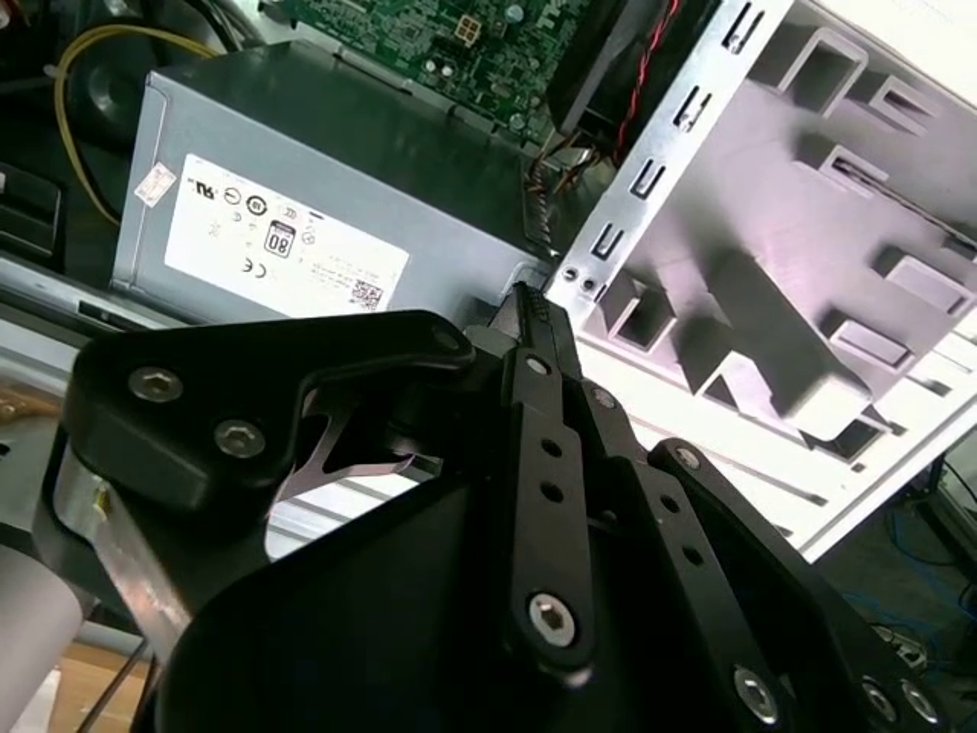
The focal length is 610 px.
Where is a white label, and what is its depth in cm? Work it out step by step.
Pixel: (241, 237)
Endpoints: (176, 208), (390, 300)
Size in pixels = √((390 - 176)² + (300 - 208)²) = 233 px
Actual size ≈ 7.7 cm
Distance = focal length · actual size / size in pixels = 610 · 7.7 / 233 = 20.2 cm
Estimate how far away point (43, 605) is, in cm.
38.0
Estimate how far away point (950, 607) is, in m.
1.69
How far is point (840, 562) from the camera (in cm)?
157.3
